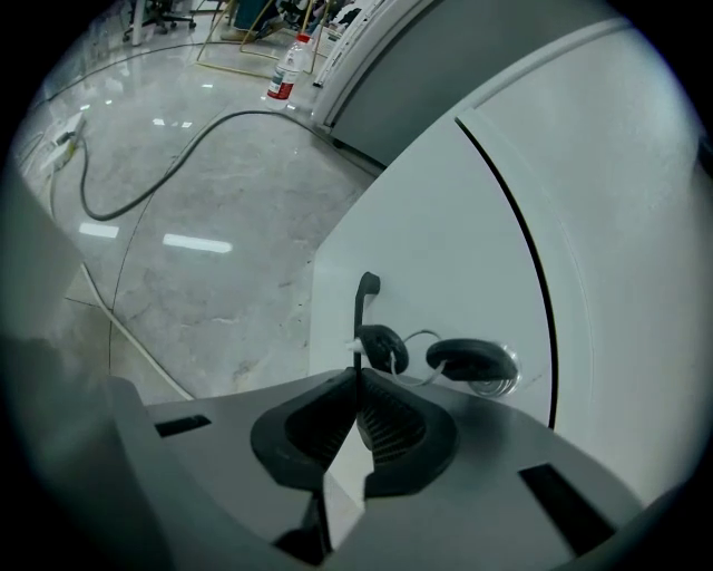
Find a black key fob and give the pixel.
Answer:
(384,347)

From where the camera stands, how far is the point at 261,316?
221mm

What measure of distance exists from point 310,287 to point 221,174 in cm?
27.1

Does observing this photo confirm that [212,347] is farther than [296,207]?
No

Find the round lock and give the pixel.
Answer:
(472, 359)

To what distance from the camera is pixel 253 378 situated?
0.630 ft

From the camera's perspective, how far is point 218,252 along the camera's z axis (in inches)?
8.04

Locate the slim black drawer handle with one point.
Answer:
(369, 283)

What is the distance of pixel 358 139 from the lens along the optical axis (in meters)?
0.362

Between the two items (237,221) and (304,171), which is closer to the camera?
(237,221)

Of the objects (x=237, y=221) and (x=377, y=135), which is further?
(x=377, y=135)

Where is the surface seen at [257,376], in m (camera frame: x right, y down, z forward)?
(-0.141, 0.126, 0.196)

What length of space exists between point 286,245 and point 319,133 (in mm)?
400

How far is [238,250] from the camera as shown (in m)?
0.223

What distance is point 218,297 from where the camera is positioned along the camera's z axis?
0.193 meters

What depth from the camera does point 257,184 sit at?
0.857ft

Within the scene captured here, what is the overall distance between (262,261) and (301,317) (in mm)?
107

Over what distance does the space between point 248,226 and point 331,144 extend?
348 millimetres

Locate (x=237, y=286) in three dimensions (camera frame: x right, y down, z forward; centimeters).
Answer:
(-17.5, 0.1, 21.1)

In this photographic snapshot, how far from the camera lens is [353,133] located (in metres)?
0.343
